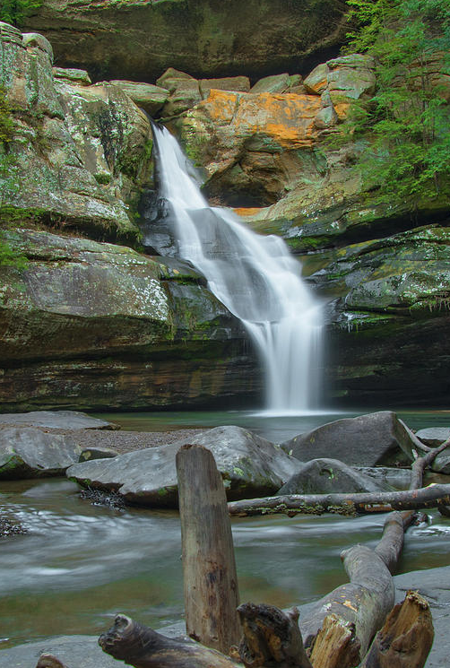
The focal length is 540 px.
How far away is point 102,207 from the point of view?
45.0 ft

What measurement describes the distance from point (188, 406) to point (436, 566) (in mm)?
11969

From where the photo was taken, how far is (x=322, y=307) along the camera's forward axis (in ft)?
46.8

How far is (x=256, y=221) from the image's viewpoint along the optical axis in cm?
1827

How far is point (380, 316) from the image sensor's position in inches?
523

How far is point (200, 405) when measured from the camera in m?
15.2

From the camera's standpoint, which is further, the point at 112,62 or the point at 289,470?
the point at 112,62

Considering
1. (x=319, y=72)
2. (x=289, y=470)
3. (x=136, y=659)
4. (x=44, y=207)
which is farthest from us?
(x=319, y=72)

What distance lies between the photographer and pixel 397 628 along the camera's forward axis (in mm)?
1137

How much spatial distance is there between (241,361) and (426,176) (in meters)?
6.50

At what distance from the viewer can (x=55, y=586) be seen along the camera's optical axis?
3.20 metres

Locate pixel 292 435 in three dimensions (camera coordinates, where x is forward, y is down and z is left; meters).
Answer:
(10.02, 1.88, -1.25)

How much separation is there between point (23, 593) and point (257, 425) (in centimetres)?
857

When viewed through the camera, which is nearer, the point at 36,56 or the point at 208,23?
the point at 36,56

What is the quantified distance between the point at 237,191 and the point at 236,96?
3553 mm

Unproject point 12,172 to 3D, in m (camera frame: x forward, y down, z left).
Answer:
(12.80, -3.77, 4.99)

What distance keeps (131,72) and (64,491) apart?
863 inches

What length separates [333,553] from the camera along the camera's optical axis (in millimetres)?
3776

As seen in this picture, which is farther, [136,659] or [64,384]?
[64,384]

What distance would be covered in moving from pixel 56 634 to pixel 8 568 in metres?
1.22

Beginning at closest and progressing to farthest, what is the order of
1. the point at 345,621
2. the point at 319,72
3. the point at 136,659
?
the point at 136,659 → the point at 345,621 → the point at 319,72

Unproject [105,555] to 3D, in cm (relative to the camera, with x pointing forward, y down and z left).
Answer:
(386, 160, 87)

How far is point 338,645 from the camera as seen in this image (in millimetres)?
1301
